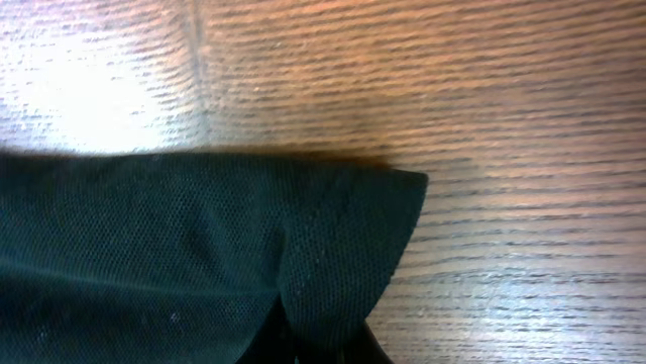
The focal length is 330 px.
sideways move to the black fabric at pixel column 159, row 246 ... Left by 5 centimeters.
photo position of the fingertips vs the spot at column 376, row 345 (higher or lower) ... Higher.
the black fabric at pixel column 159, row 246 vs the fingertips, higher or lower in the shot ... Higher.
